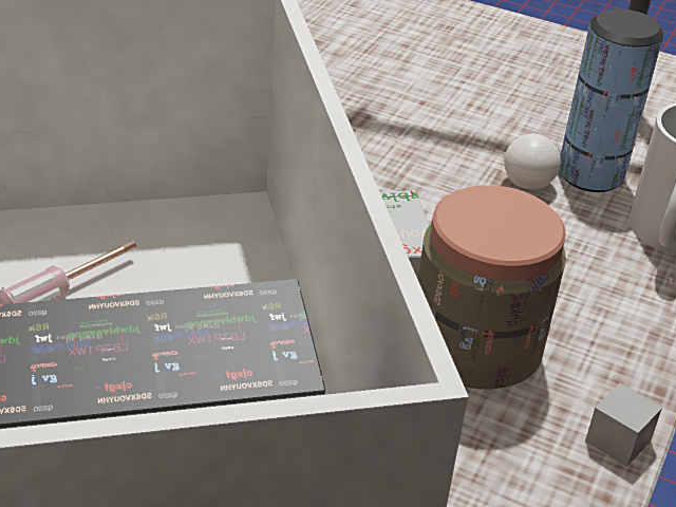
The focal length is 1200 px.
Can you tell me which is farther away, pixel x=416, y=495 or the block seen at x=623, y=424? the block seen at x=623, y=424
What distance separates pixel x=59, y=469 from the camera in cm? about 47.9 cm
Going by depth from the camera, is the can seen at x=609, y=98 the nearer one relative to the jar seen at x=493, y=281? no
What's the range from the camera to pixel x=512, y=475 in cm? about 70.1 cm
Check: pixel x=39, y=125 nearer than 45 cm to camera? no
